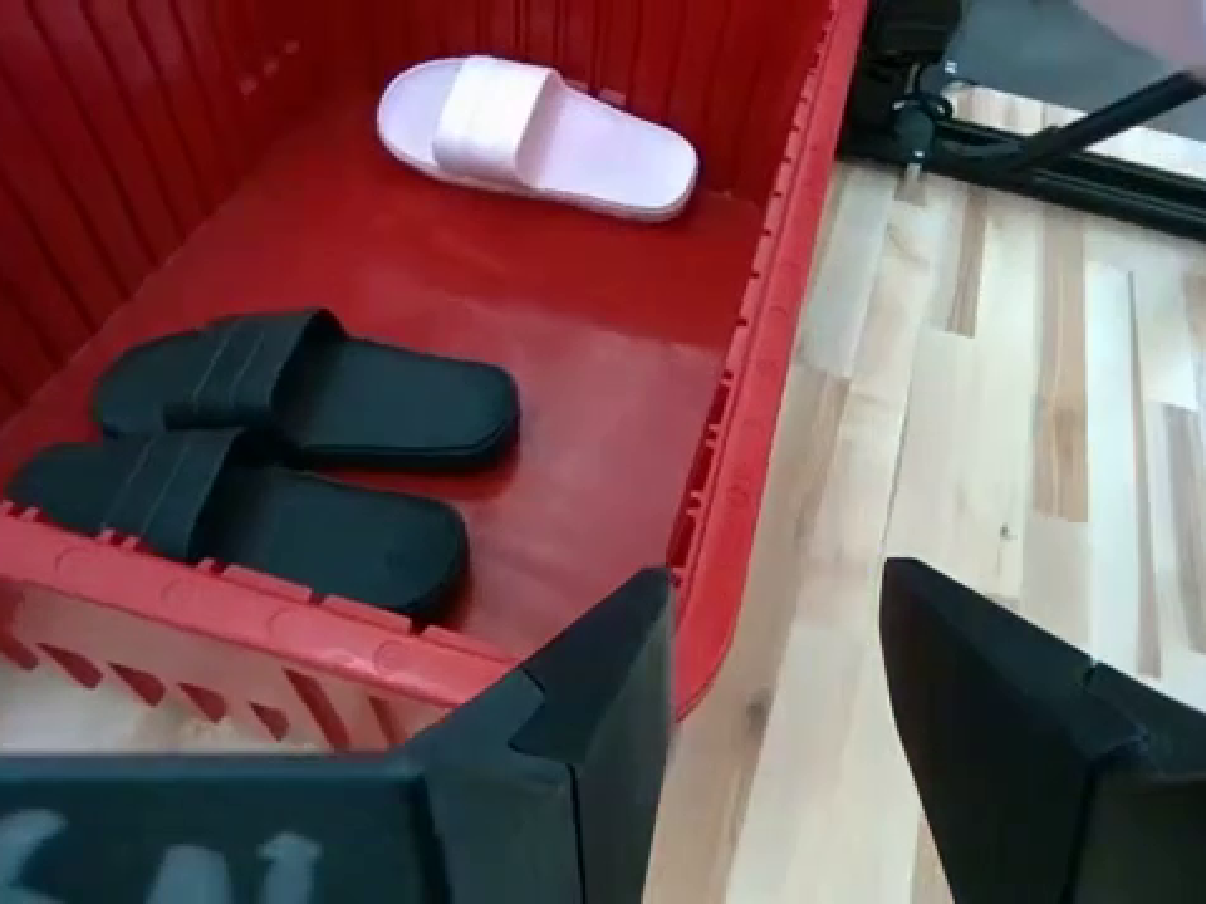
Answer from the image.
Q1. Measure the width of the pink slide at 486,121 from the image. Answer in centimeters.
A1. 10 cm

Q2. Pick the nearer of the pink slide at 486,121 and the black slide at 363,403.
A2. the black slide

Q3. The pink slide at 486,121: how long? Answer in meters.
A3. 0.25 m

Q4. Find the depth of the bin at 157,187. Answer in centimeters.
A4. 54 cm

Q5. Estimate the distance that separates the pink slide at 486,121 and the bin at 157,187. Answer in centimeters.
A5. 22 cm

